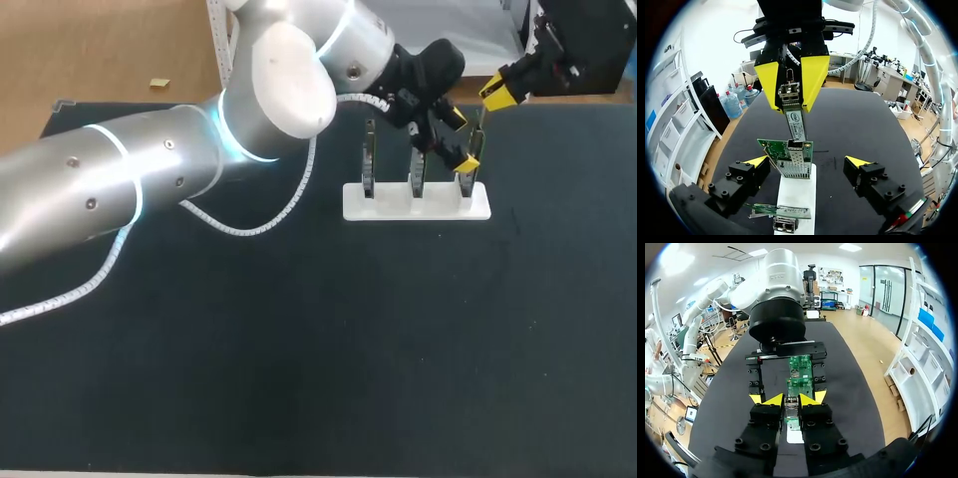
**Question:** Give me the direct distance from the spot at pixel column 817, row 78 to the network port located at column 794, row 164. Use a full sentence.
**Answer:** The segment joining the spot at pixel column 817, row 78 and the network port located at column 794, row 164 has a length of 0.118 meters.

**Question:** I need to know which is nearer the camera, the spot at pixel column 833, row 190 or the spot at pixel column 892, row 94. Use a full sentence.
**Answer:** Of the spot at pixel column 833, row 190 and the spot at pixel column 892, row 94, nearest the camera position is the spot at pixel column 833, row 190.

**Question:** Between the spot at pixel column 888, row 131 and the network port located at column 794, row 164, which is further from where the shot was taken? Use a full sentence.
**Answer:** Of the network port located at column 794, row 164 and the spot at pixel column 888, row 131, the one with the larger depth is the spot at pixel column 888, row 131.

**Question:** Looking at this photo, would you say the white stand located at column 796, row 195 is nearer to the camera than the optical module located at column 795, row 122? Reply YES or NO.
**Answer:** NO

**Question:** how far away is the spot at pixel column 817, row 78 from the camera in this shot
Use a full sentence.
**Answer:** From the viewpoint of this photo, the spot at pixel column 817, row 78 is 0.085 meters away.

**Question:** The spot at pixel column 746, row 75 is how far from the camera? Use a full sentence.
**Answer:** From the viewpoint of this photo, the spot at pixel column 746, row 75 is 1.513 meters away.

